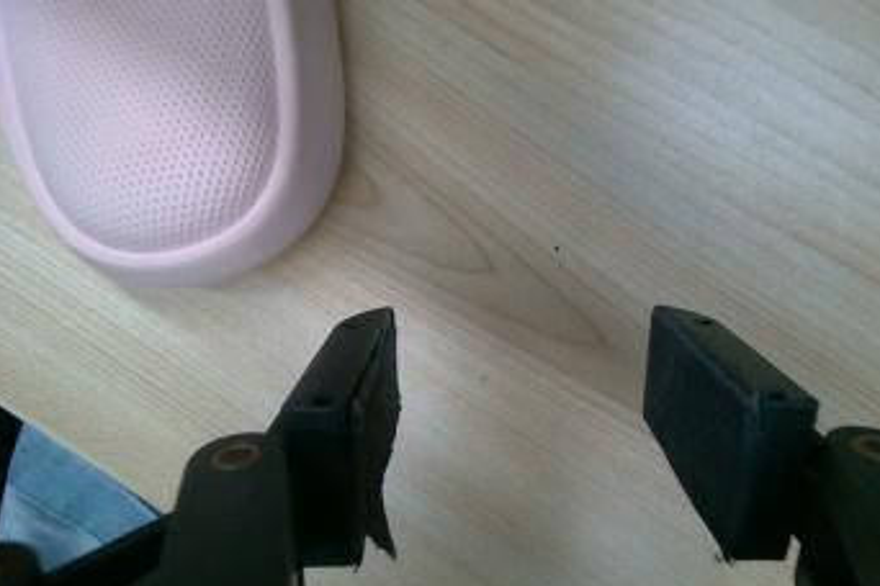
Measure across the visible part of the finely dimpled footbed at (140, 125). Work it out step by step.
Actual size ~ 6.6 cm
Endpoints: (21, 125), (276, 125)
Apparent size = 276 - 21 = 255 px
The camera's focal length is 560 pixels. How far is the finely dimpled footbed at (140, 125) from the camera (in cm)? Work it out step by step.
Distance = focal length * actual size / apparent size = 560 * 6.6 / 255 = 14.5 cm
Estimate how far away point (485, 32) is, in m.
0.161
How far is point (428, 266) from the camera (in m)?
0.165
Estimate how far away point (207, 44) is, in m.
0.135
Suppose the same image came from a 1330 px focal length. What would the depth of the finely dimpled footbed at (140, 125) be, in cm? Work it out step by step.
Distance = focal length * actual size / apparent size = 1330 * 6.6 / 255 = 34.4 cm
